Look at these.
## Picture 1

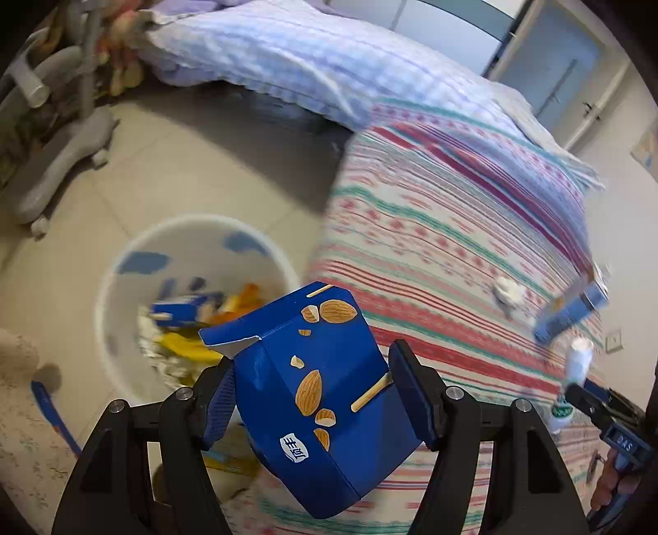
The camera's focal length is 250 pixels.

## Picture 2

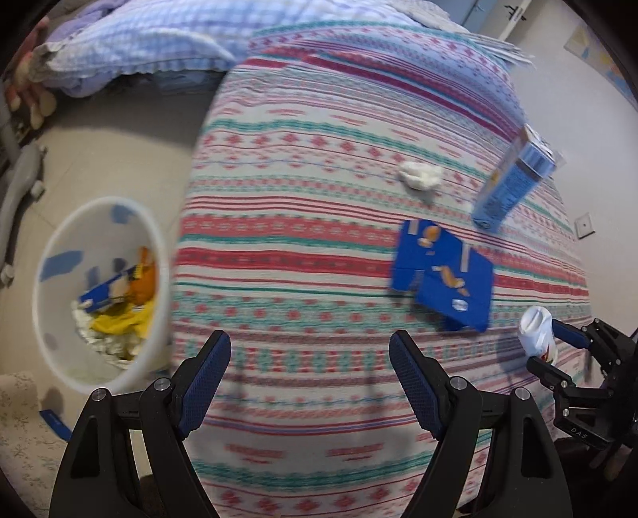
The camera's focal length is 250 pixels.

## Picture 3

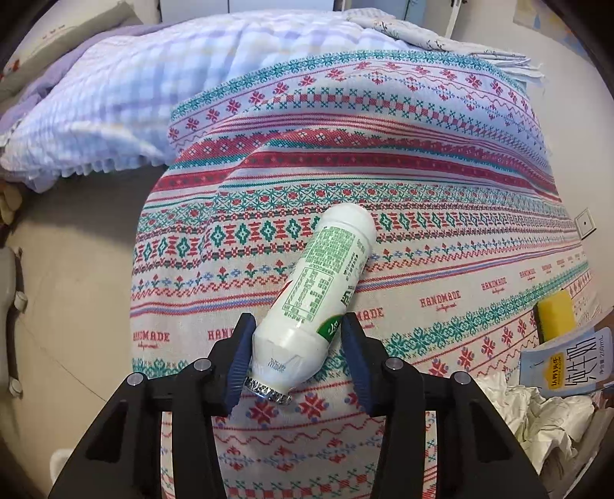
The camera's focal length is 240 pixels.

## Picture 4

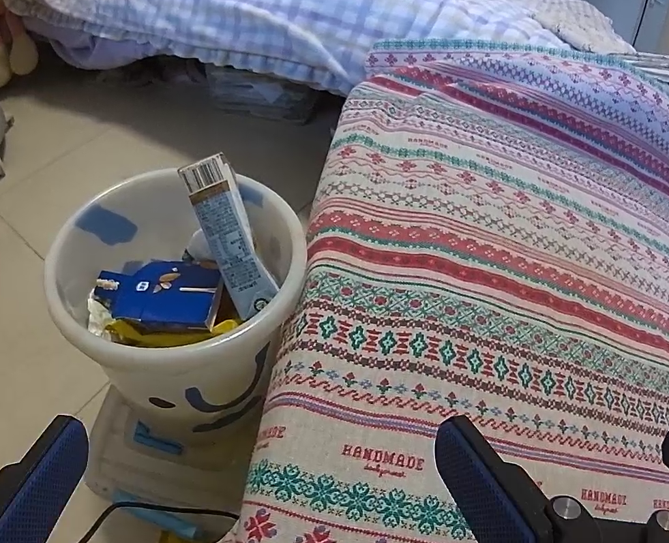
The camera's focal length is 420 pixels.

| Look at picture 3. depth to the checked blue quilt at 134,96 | 20.0 cm |
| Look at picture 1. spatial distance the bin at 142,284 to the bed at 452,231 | 34.2 cm |
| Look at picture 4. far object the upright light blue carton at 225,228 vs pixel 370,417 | the upright light blue carton at 225,228 |
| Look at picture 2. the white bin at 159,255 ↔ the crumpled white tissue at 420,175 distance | 23.0 cm |
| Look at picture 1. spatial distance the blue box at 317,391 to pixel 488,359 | 19.6 cm |
